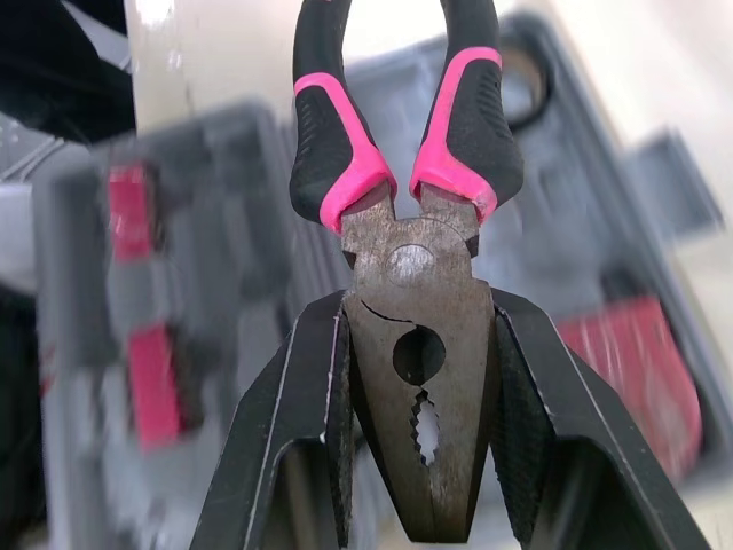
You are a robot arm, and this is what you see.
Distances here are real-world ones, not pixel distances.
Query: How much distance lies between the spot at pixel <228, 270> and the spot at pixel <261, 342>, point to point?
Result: Just about 3.5 cm.
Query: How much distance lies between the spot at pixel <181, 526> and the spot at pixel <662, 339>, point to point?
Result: Just about 18.6 cm.
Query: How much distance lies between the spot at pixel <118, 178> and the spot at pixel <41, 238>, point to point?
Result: Just about 4.1 cm.
